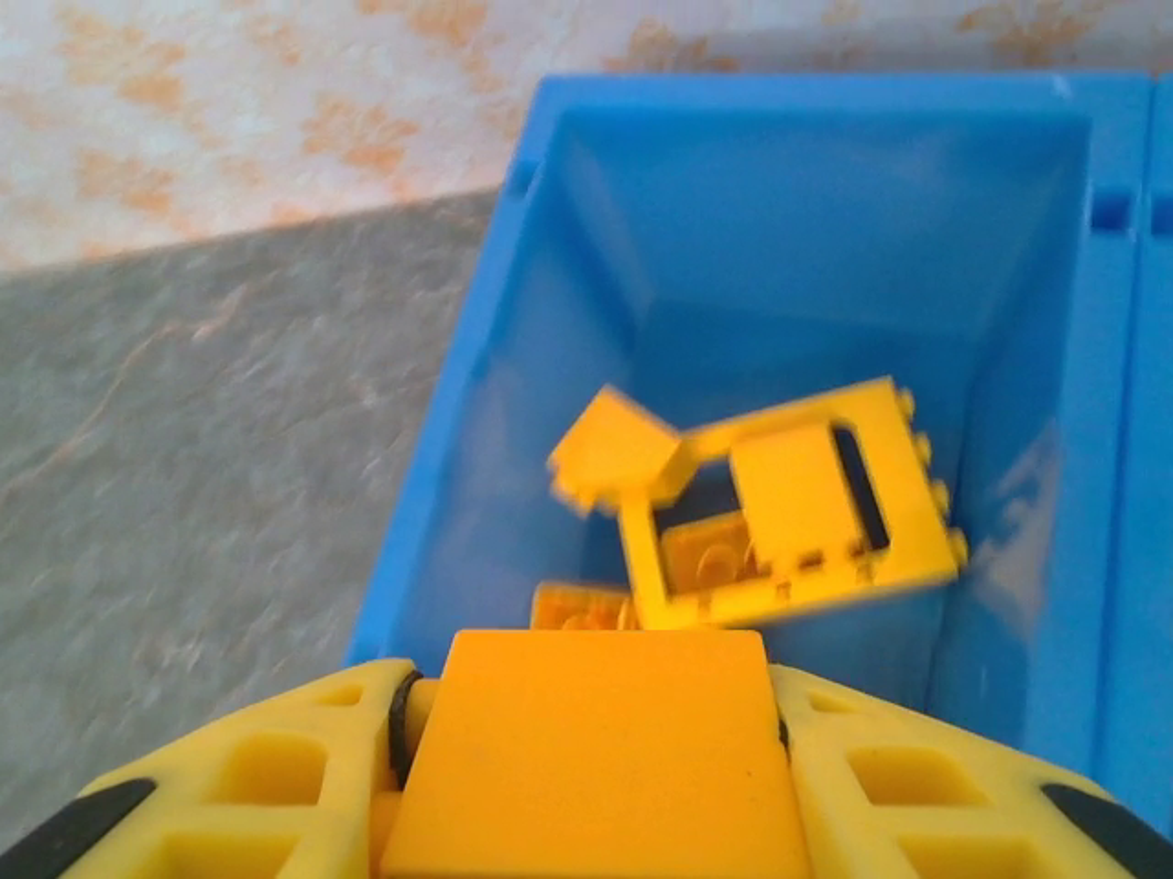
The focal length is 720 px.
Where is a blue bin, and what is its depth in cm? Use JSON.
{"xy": [715, 246], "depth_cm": 24.7}
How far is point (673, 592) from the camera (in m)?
0.232
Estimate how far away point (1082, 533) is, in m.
0.135
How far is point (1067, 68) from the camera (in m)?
0.280
